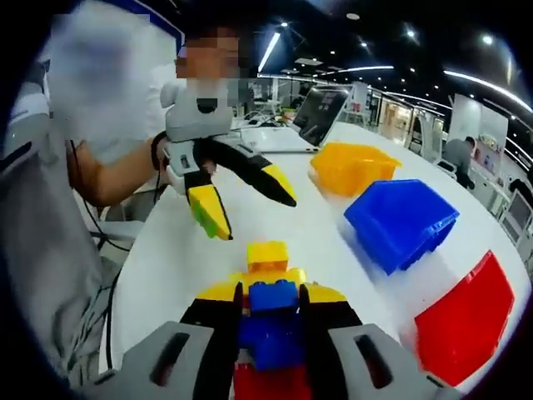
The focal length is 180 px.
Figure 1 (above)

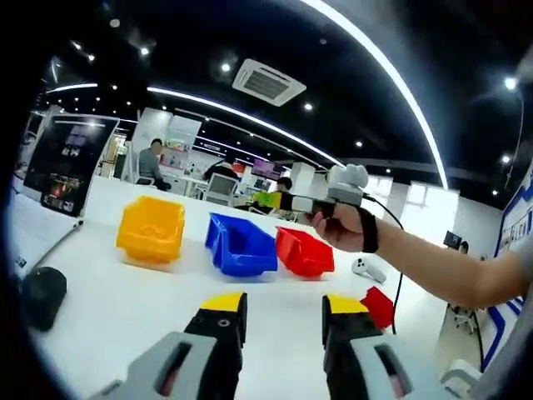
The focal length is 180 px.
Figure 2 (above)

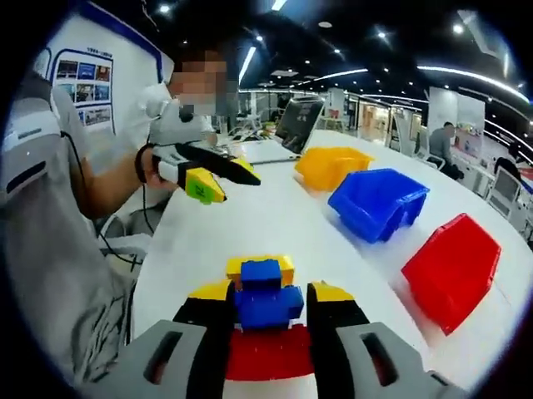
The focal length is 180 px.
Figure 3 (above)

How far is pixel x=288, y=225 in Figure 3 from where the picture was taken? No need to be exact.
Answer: It's about 285 mm away.
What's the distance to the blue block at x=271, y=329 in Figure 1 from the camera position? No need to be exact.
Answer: Looks like 81 mm.
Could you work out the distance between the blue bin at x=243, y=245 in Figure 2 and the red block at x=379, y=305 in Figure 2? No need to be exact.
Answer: Approximately 344 mm.
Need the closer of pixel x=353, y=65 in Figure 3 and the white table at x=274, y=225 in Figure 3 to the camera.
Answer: The white table at x=274, y=225 in Figure 3 is nearer.
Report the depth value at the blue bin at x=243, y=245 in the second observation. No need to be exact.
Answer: Roughly 440 mm.
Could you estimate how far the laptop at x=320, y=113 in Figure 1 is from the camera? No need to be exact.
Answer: Roughly 556 mm from the viewpoint.
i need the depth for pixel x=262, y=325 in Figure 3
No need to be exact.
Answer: Close to 85 mm.
